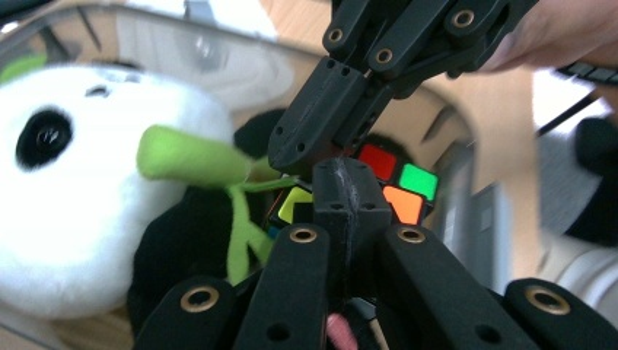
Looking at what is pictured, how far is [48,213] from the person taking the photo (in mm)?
112

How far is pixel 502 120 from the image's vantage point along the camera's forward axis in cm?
33.2

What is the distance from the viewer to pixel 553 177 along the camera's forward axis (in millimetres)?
1015

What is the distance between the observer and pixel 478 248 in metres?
0.147

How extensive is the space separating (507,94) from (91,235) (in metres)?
0.403

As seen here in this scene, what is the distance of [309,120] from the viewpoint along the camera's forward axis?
101 mm

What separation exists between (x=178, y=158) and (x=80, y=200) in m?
0.045

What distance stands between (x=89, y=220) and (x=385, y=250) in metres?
0.108

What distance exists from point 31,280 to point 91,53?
0.465ft

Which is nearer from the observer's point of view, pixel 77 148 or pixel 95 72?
pixel 77 148

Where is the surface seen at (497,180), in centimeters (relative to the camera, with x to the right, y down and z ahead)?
(17.3, 0.4, 28.9)

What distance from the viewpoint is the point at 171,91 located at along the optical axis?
0.498 ft

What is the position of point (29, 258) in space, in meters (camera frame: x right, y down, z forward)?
(-0.099, 0.030, 0.112)

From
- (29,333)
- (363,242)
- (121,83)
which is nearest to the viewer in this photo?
(363,242)

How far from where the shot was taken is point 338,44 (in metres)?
0.106

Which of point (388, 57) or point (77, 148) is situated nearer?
point (388, 57)

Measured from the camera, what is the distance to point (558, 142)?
3.568 ft
